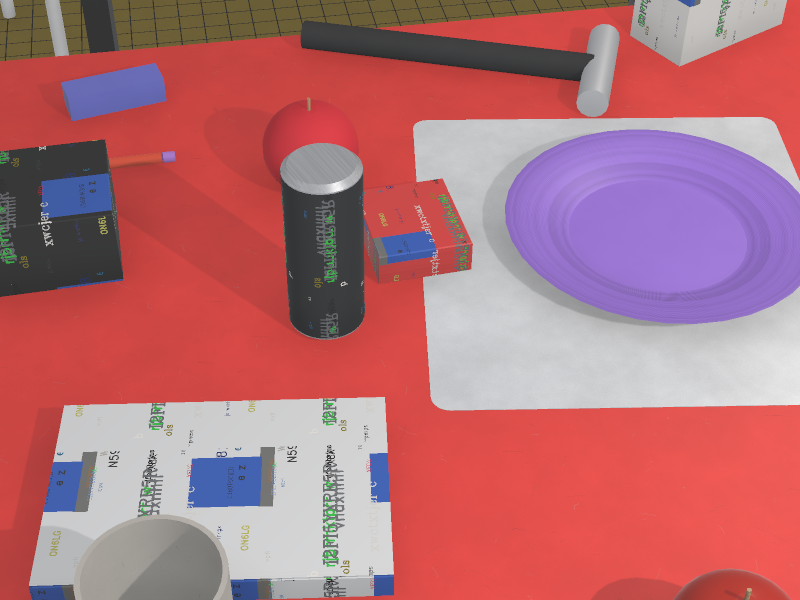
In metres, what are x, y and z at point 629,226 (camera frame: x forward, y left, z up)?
(1.010, -0.174, 0.056)

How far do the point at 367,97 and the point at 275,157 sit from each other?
6.63 inches

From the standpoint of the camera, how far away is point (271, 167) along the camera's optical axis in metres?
1.016

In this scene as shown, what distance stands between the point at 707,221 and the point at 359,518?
1.301ft

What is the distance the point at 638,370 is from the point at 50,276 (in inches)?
16.47

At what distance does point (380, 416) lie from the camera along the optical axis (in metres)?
0.842

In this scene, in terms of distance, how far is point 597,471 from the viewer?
834 mm

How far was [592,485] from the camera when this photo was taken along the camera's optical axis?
2.708 ft

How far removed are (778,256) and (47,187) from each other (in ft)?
1.742

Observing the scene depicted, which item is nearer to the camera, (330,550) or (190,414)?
(330,550)

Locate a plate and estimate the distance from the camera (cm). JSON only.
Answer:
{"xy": [658, 226], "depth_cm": 101.0}

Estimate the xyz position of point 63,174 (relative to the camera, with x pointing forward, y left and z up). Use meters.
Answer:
(0.957, 0.242, 0.090)

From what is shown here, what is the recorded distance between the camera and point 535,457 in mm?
842

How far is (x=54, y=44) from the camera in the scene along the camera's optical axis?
2.733 m

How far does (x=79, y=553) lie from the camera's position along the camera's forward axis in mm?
760

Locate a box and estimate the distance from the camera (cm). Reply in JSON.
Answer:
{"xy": [414, 231], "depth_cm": 96.8}

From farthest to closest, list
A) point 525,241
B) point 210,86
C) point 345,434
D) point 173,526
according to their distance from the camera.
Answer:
point 210,86 > point 525,241 > point 345,434 > point 173,526

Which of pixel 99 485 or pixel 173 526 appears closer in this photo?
pixel 173 526

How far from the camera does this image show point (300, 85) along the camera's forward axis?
3.803 feet
